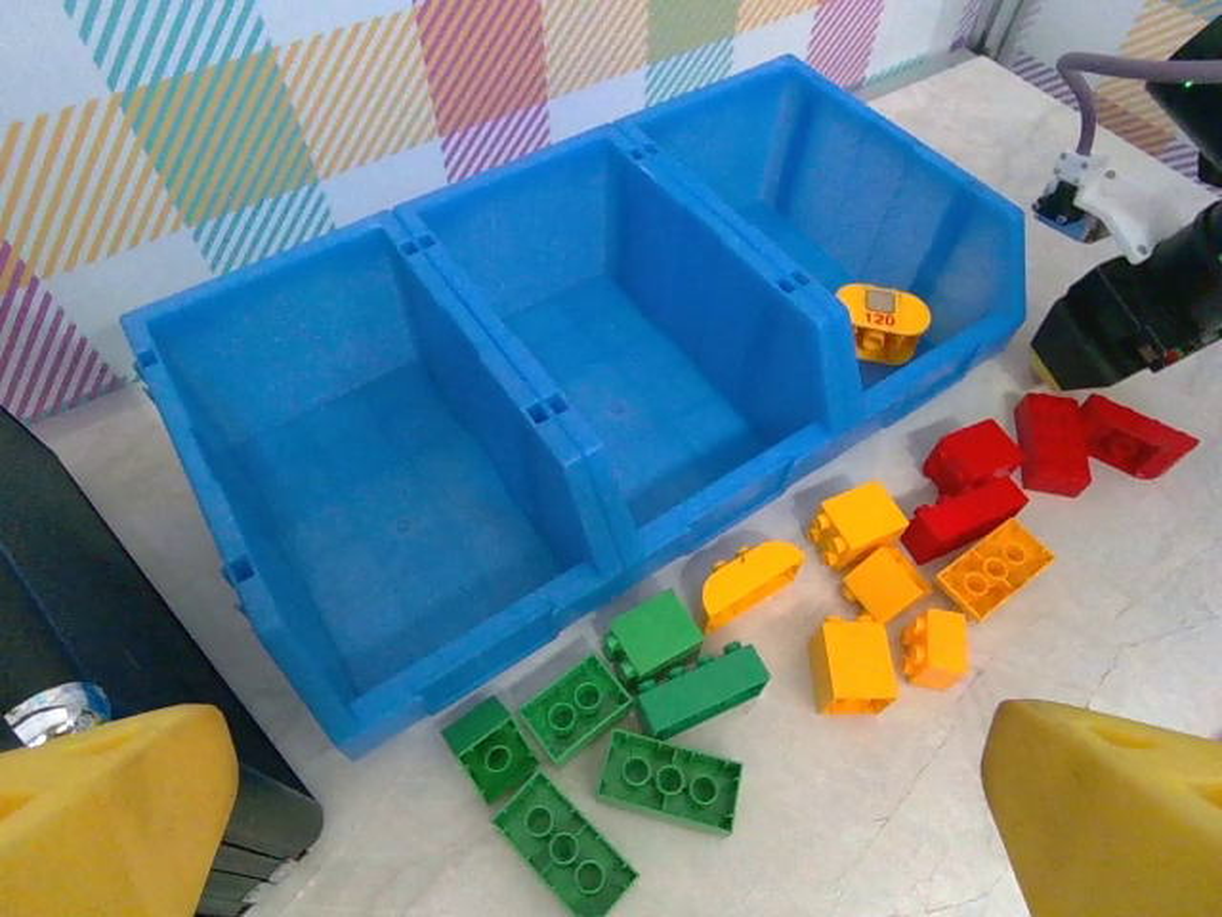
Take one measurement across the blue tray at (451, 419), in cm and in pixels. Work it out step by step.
Real span ~ 25.0 cm
Edges: (524, 161), (689, 550)
Span in the image = sqrt((689 - 524)**2 + (550 - 161)**2) = 423 px
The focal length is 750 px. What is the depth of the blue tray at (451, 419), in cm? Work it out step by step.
Distance = focal length * real span / span in the image = 750 * 25.0 / 423 = 44.3 cm
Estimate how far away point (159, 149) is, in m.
0.427
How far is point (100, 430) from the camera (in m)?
0.477
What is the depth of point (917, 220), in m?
0.488
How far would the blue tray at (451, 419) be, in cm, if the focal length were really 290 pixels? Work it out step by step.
Distance = focal length * real span / span in the image = 290 * 25.0 / 423 = 17.1 cm
